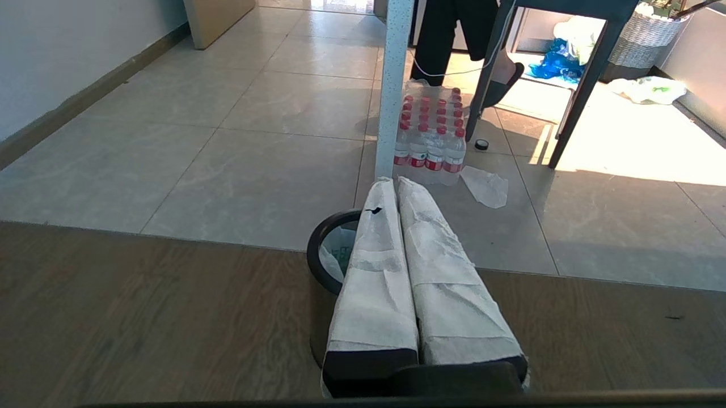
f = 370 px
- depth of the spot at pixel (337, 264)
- 68.5cm
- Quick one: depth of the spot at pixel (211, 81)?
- 188.3cm
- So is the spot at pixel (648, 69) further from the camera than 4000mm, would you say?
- No
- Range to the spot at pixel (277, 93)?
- 182.6cm
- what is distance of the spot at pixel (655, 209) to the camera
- 129.7cm
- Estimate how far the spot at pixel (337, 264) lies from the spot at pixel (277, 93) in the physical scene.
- 137.9cm
